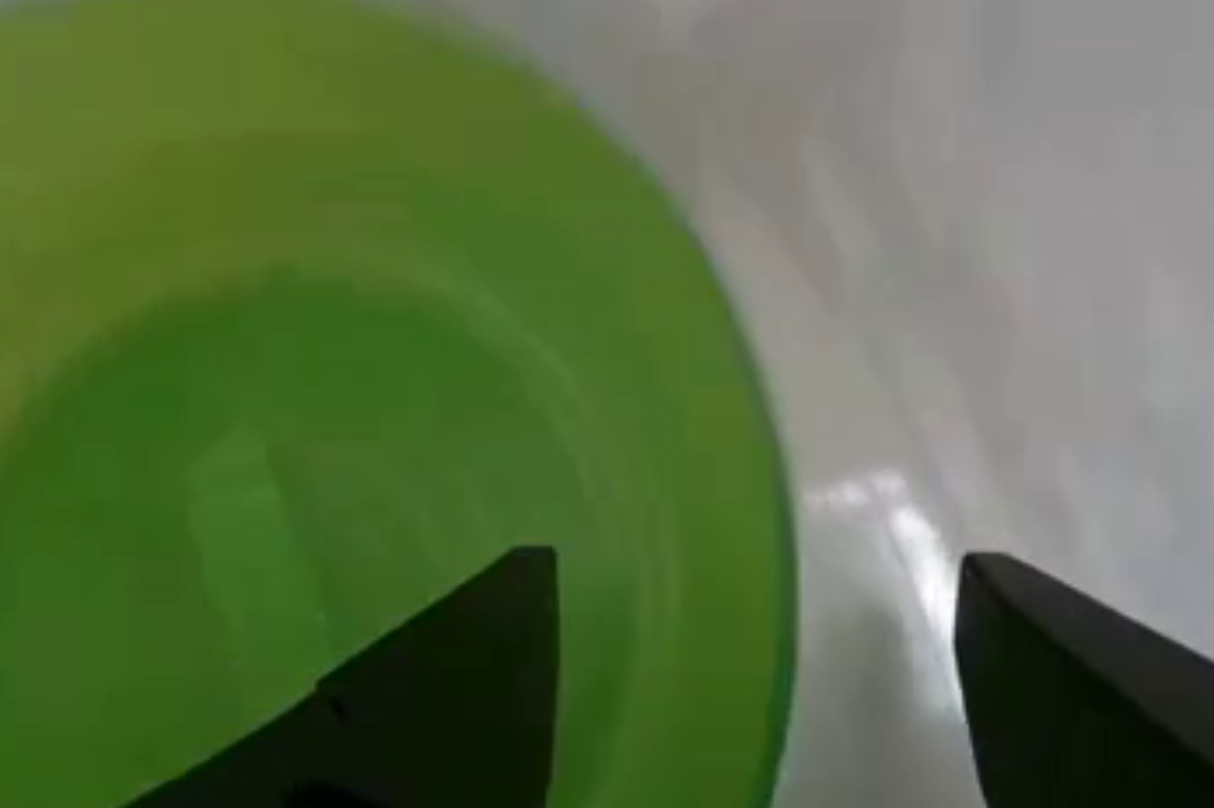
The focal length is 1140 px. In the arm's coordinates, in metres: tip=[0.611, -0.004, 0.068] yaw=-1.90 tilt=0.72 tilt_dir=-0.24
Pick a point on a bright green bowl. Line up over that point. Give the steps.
Bright green bowl: pixel (169, 316)
Spot straight below the gripper: (743, 656)
Error right in the image ≈ -0.078 m
Error up in the image ≈ 0.047 m
Image right, in the arm's axes = (cos(yaw), sin(yaw)) = (cos(-1.90), sin(-1.90)) = (-0.323, -0.946)
Image up, in the arm's axes = (-sin(yaw), cos(yaw)) = (0.946, -0.323)
Move = error right × image right + error up × image up = -0.078 × (-0.323, -0.946) + 0.047 × (0.946, -0.323) = (0.070, 0.059) m
Target = tip + move = (0.611, -0.004) + (0.070, 0.059) = (0.681, 0.055) m
Length of the move = √(0.070² + 0.059²) = 0.092 m
Already lined up (within 0.02 m)? 0.092 ≥ 0.02, so no
